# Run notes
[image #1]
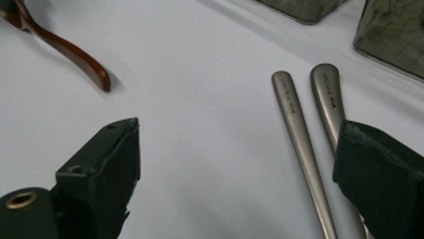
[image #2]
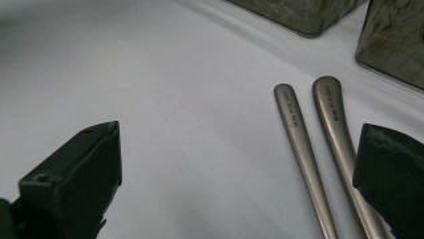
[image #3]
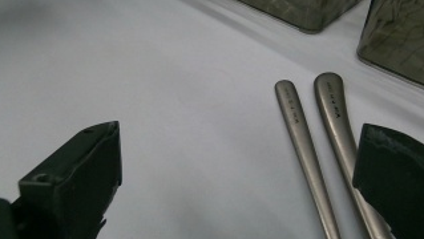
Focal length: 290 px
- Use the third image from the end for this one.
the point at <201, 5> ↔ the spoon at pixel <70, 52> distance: 117 millimeters
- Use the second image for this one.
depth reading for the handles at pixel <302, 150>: 159 millimeters
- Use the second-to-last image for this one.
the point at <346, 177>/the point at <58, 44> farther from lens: the point at <58, 44>
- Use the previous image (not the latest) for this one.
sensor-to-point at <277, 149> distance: 164 millimeters
